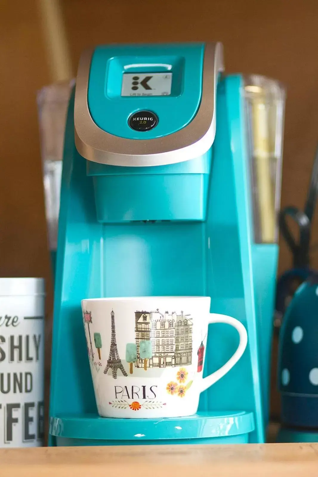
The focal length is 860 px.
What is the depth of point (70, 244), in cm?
72.0
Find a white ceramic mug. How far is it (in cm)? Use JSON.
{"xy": [151, 354], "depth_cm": 64.3}
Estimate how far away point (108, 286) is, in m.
0.732
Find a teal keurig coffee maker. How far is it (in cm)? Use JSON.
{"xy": [169, 226], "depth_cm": 73.5}
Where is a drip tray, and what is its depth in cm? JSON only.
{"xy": [152, 430], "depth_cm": 63.0}
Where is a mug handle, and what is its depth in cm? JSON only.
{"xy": [236, 354], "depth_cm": 67.5}
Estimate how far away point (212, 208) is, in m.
0.719
